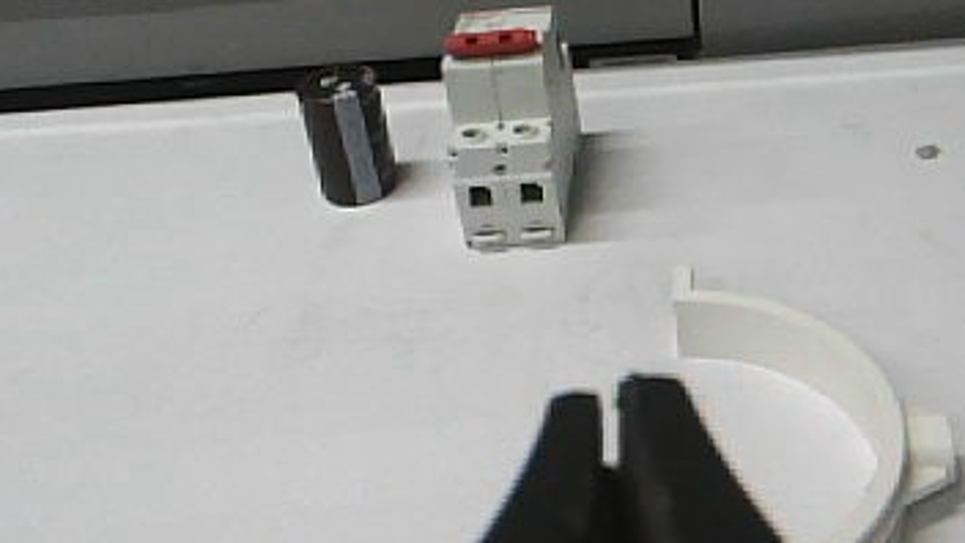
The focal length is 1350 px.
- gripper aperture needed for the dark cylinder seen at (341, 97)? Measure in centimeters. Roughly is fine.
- 3 cm
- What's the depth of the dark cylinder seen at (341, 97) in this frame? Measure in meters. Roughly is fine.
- 0.49 m
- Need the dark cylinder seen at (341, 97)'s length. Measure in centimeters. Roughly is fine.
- 5 cm
